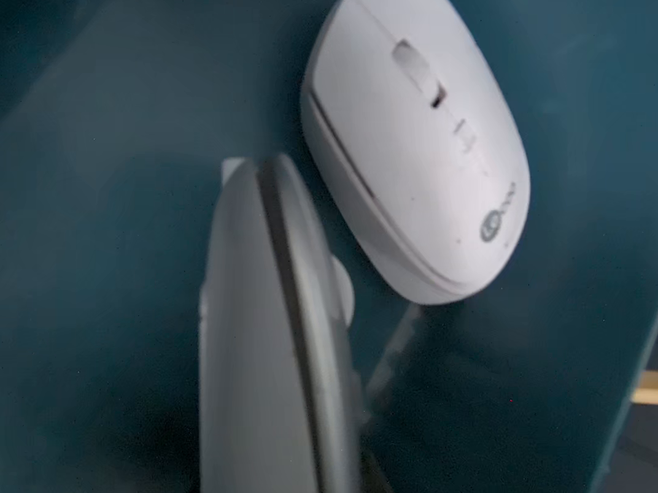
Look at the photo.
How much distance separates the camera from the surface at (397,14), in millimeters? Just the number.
92
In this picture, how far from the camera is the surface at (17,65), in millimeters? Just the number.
70
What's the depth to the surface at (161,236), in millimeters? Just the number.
92
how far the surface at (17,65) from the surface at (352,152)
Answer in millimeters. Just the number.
68
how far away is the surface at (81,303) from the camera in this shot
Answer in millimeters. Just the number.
84
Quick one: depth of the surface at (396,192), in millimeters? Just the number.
101
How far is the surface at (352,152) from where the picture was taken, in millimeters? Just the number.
96
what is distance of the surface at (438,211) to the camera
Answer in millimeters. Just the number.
107
